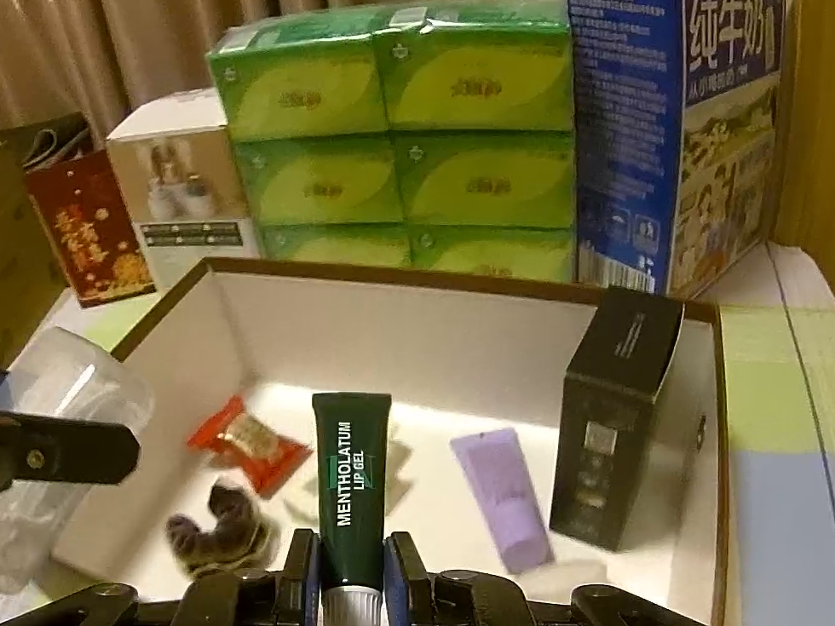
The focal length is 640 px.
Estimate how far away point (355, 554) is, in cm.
11.8
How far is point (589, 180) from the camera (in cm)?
44.3
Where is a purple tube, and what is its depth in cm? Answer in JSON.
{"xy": [502, 496], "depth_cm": 35.5}
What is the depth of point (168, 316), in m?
0.408
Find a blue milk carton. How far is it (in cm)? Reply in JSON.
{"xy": [676, 121], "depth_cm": 35.4}
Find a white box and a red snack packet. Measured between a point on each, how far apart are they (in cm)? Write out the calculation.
White box: at (438, 334), depth ≈ 39.6 cm
Red snack packet: at (250, 445), depth ≈ 41.5 cm
Gap in the image plane ≈ 13.9 cm
Depth gap = 41.5 - 39.6 = 1.9 cm
Distance = √(gap in the image plane² + depth gap²) = √(13.9² + 1.9²) = 14.0 cm
